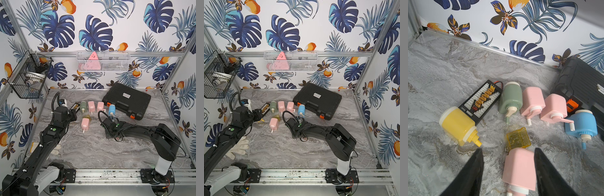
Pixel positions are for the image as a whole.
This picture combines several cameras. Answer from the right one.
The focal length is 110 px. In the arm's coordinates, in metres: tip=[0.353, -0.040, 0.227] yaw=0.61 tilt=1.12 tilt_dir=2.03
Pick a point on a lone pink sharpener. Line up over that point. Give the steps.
Lone pink sharpener: at (517, 167)
Where the gripper would land: (482, 169)
Error right in the picture ≈ 0.060 m
Error up in the picture ≈ -0.001 m
Picture right, in the arm's axes = (cos(yaw), sin(yaw)) = (cos(0.61), sin(0.61)) = (0.820, 0.573)
Picture up, in the arm's axes = (-sin(yaw), cos(yaw)) = (-0.573, 0.820)
Move = error right × picture right + error up × picture up = 0.060 × (0.820, 0.573) + (-0.001) × (-0.573, 0.820) = (0.050, 0.034) m
New position = tip + move = (0.353, -0.040) + (0.050, 0.034) = (0.403, -0.006) m
Distance to move = √(0.050² + 0.034²) = 0.060 m
Lined up to begin with (within 0.02 m)? 0.060 ≥ 0.02, so no
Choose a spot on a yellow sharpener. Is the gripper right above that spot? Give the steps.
Yellow sharpener: at (458, 126)
Where the gripper would land: (482, 169)
Error right in the picture ≈ -0.066 m
Error up in the picture ≈ 0.063 m
Picture right, in the arm's axes = (cos(yaw), sin(yaw)) = (cos(0.61), sin(0.61)) = (0.820, 0.573)
Picture up, in the arm's axes = (-sin(yaw), cos(yaw)) = (-0.573, 0.820)
Move = error right × picture right + error up × picture up = -0.066 × (0.820, 0.573) + 0.063 × (-0.573, 0.820) = (-0.090, 0.014) m
New position = tip + move = (0.353, -0.040) + (-0.090, 0.014) = (0.263, -0.026) m
Distance to move = √((-0.090)² + 0.014²) = 0.091 m
Lined up (within 0.02 m)? 0.091 ≥ 0.02, so no
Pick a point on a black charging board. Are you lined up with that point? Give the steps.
Black charging board: at (483, 98)
Where the gripper would land: (482, 169)
Error right in the picture ≈ -0.023 m
Error up in the picture ≈ 0.168 m
Picture right, in the arm's axes = (cos(yaw), sin(yaw)) = (cos(0.61), sin(0.61)) = (0.820, 0.573)
Picture up, in the arm's axes = (-sin(yaw), cos(yaw)) = (-0.573, 0.820)
Move = error right × picture right + error up × picture up = -0.023 × (0.820, 0.573) + 0.168 × (-0.573, 0.820) = (-0.115, 0.125) m
New position = tip + move = (0.353, -0.040) + (-0.115, 0.125) = (0.238, 0.085) m
Distance to move = √((-0.115)² + 0.125²) = 0.170 m
Lined up (within 0.02 m)? 0.170 ≥ 0.02, so no
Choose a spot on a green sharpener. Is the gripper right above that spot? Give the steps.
Green sharpener: at (509, 99)
Where the gripper would land: (482, 169)
Error right in the picture ≈ 0.042 m
Error up in the picture ≈ 0.142 m
Picture right, in the arm's axes = (cos(yaw), sin(yaw)) = (cos(0.61), sin(0.61)) = (0.820, 0.573)
Picture up, in the arm's axes = (-sin(yaw), cos(yaw)) = (-0.573, 0.820)
Move = error right × picture right + error up × picture up = 0.042 × (0.820, 0.573) + 0.142 × (-0.573, 0.820) = (-0.047, 0.141) m
New position = tip + move = (0.353, -0.040) + (-0.047, 0.141) = (0.306, 0.101) m
Distance to move = √((-0.047)² + 0.141²) = 0.149 m
Lined up (within 0.02 m)? 0.149 ≥ 0.02, so no
